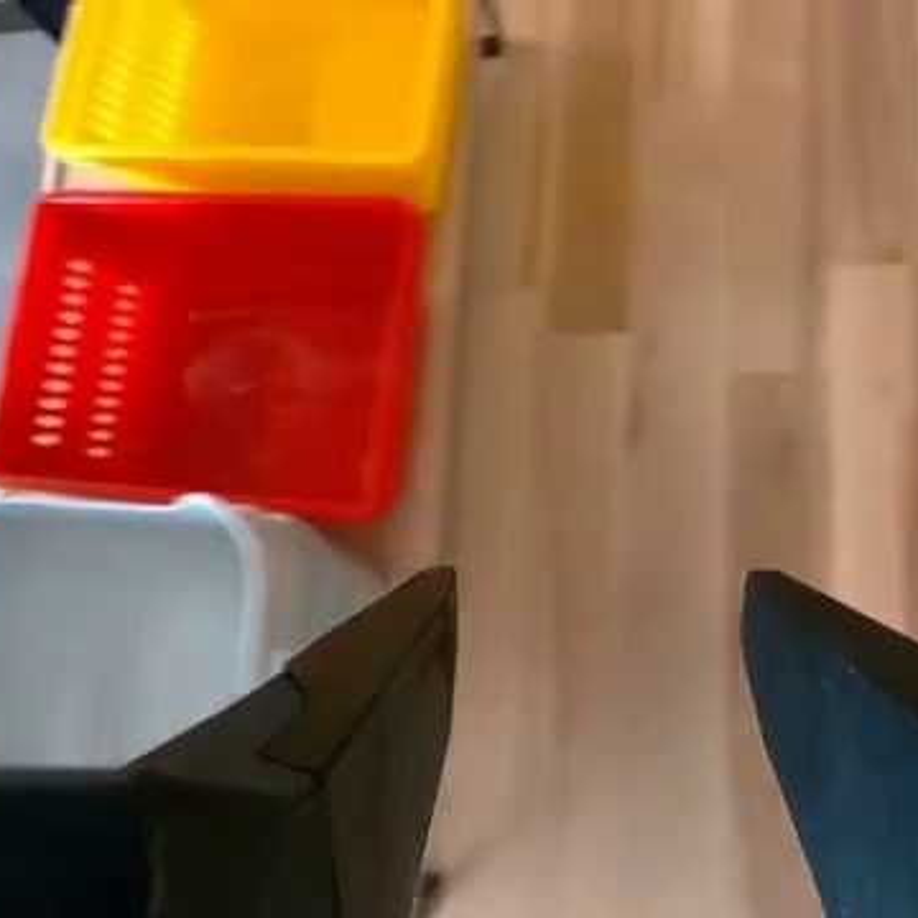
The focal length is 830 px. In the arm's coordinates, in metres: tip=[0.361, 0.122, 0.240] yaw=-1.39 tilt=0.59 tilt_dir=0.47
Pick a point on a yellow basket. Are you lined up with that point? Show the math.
Yellow basket: at (220, 93)
Spot straight below the gripper: (681, 632)
Offset right in the picture ~ -0.210 m
Offset up in the picture ~ 0.261 m
Picture right, in the arm's axes = (cos(yaw), sin(yaw)) = (cos(-1.39), sin(-1.39)) = (0.180, -0.984)
Picture up, in the arm's axes = (-sin(yaw), cos(yaw)) = (0.984, 0.180)
Move = offset right * picture right + offset up * picture up = -0.210 * (0.180, -0.984) + 0.261 * (0.984, 0.180) = (0.219, 0.254) m
New position = tip + move = (0.361, 0.122) + (0.219, 0.254) = (0.580, 0.376) m
Distance to move = sqrt(0.219**2 + 0.254**2) = 0.335 m
Lined up (within 0.02 m)? 0.335 >= 0.02, so no
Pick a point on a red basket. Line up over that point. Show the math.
Red basket: at (210, 353)
Spot straight below the gripper: (681, 632)
Offset right in the picture ~ -0.208 m
Offset up in the picture ~ 0.129 m
Picture right, in the arm's axes = (cos(yaw), sin(yaw)) = (cos(-1.39), sin(-1.39)) = (0.180, -0.984)
Picture up, in the arm's axes = (-sin(yaw), cos(yaw)) = (0.984, 0.180)
Move = offset right * picture right + offset up * picture up = -0.208 * (0.180, -0.984) + 0.129 * (0.984, 0.180) = (0.089, 0.228) m
New position = tip + move = (0.361, 0.122) + (0.089, 0.228) = (0.450, 0.350) m
Distance to move = sqrt(0.089**2 + 0.228**2) = 0.245 m
Lined up before the move (within 0.02 m)? 0.245 >= 0.02, so no
